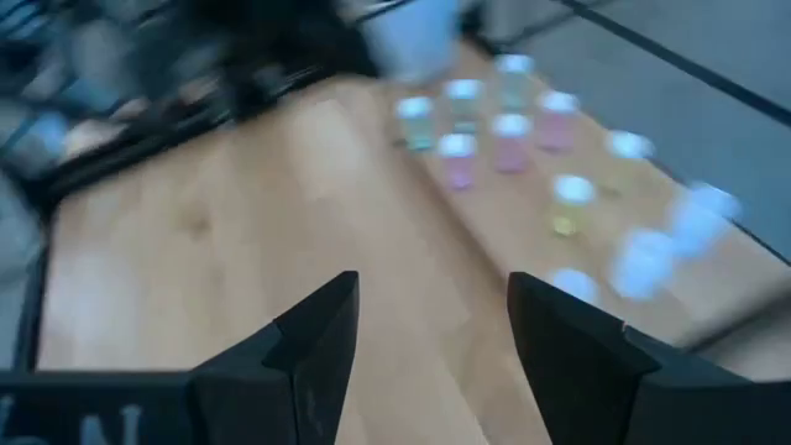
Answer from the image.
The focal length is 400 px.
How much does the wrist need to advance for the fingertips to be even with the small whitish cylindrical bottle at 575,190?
around 22.4 centimeters
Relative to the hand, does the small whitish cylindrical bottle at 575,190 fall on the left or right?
right
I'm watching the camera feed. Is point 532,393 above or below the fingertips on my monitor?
below
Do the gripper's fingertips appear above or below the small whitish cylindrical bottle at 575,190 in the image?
below
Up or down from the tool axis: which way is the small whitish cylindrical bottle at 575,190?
down
